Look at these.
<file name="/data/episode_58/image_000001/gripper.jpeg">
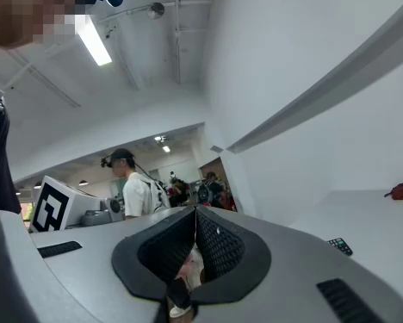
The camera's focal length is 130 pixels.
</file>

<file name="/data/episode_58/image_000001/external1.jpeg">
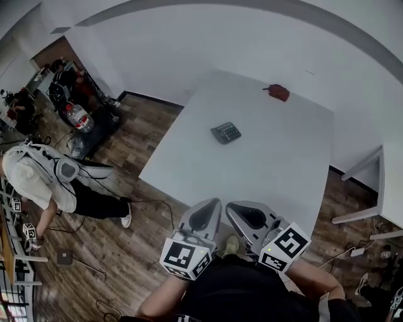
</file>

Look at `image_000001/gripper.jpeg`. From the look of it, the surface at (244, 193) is 2.0 m from the camera.
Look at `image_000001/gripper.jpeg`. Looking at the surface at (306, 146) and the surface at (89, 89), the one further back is the surface at (89, 89).
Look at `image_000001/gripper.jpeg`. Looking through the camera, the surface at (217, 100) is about 1.7 m away.
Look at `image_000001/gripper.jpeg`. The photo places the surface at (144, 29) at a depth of 1.0 m.
